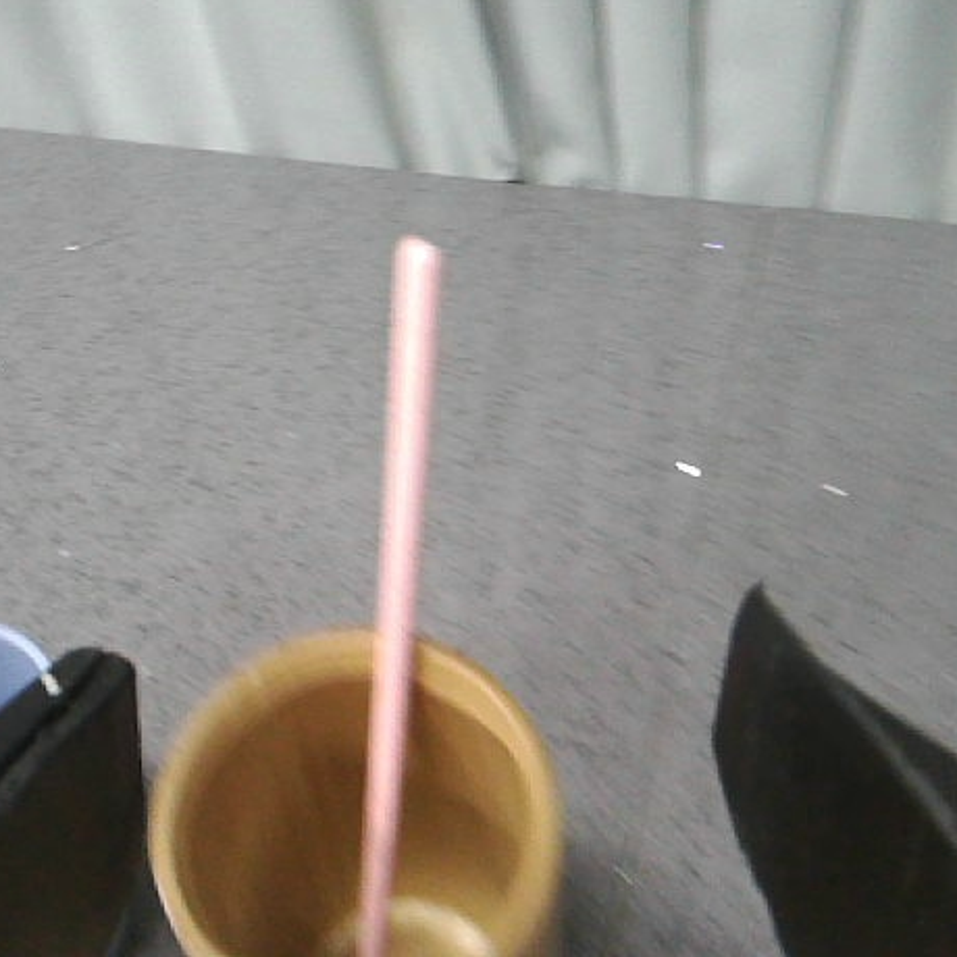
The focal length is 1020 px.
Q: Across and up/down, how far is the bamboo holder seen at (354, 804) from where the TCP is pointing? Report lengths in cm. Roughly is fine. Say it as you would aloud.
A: left two centimetres, down eleven centimetres
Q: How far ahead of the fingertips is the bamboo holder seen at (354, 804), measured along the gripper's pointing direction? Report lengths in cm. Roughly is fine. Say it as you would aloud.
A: twelve centimetres
